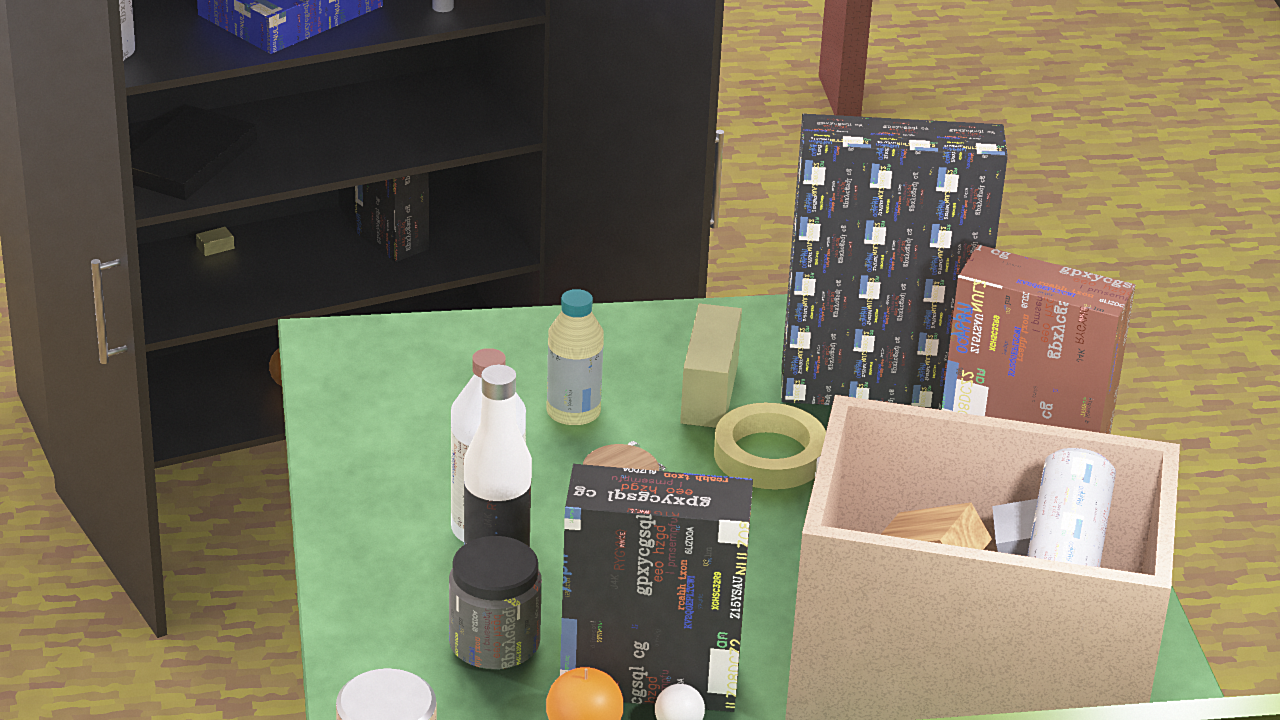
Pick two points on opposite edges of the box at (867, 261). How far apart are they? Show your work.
Real size: about 16.5 cm
Endpoints: (791, 255), (961, 269)
Size in the image = sqrt((961 - 791)^2 + (269 - 255)^2) = 171 px
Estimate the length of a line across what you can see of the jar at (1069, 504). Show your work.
Real size: about 5.9 cm
Endpoints: (1038, 499), (1108, 511)
Size in the image = sqrt((1108 - 1038)^2 + (511 - 499)^2) = 71 px
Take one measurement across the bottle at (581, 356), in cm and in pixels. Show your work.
Real size: about 5.3 cm
Endpoints: (548, 356), (602, 357)
Size in the image = sqrt((602 - 548)^2 + (357 - 356)^2) = 54 px
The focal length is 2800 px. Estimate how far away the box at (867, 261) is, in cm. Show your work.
Depth = focal length * real size / size in the image = 2800 * 16.5 / 171 = 270.2 cm
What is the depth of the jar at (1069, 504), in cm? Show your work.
Depth = focal length * real size / size in the image = 2800 * 5.9 / 71 = 232.7 cm
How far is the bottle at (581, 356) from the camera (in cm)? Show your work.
Depth = focal length * real size / size in the image = 2800 * 5.3 / 54 = 274.8 cm
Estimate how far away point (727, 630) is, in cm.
238.5
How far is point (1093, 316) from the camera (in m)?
2.565
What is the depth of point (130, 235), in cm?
336.4
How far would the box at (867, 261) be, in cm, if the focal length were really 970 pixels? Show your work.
Depth = focal length * real size / size in the image = 970 * 16.5 / 171 = 93.6 cm
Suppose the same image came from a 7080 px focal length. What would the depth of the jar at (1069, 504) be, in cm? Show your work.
Depth = focal length * real size / size in the image = 7080 * 5.9 / 71 = 588.3 cm
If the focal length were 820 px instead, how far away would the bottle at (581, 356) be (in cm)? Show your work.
Depth = focal length * real size / size in the image = 820 * 5.3 / 54 = 80.5 cm
